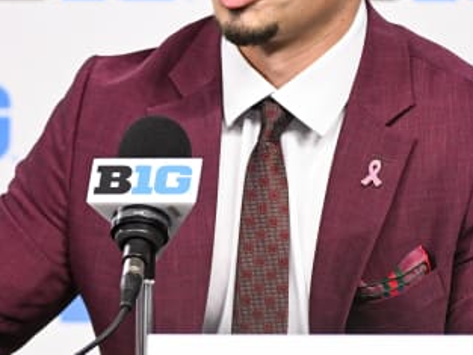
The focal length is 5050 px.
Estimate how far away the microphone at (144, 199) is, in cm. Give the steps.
Opposite edges: (201, 161), (122, 304)
True size across the view ≈ 12.8 cm
Apparent size = √((201 - 122)² + (304 - 161)²) = 163 px
Depth = focal length · true size / apparent size = 5050 · 12.8 / 163 = 396.6 cm
